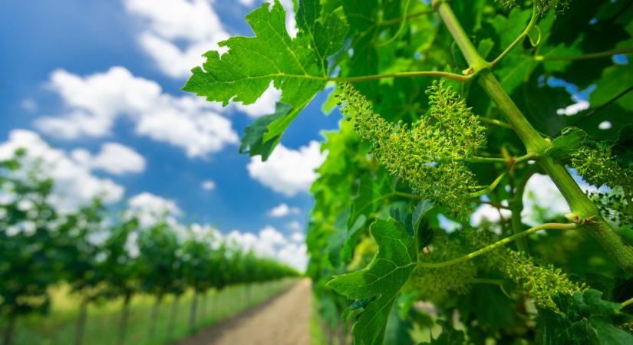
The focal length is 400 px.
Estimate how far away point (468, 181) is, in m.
0.244
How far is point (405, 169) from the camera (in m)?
0.240
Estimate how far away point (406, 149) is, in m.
0.236
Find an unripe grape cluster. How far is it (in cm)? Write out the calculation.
Location: (424, 144)
Endpoints: (338, 95), (473, 176)
Apparent size = sqrt((473 - 338)^2 + (176 - 95)^2) = 157 px
Physical size ≈ 9.5 cm
Depth = focal length * physical size / apparent size = 400 * 9.5 / 157 = 24.2 cm
